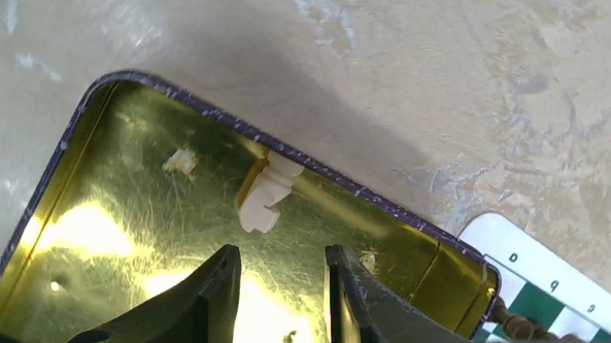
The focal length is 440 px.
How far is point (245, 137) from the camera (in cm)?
18.7
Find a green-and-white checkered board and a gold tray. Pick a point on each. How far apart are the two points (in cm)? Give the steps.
Green-and-white checkered board: pixel (549, 294), depth ≈ 26.0 cm
Gold tray: pixel (130, 216), depth ≈ 18.4 cm
Gap in the image plane ≈ 22.3 cm
Depth gap = 26.0 − 18.4 = 7.6 cm
Total distance = √(gap in the image plane² + depth gap²) = √(22.3² + 7.6²) = 23.6 cm
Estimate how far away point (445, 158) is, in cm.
22.2
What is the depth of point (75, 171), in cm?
17.6
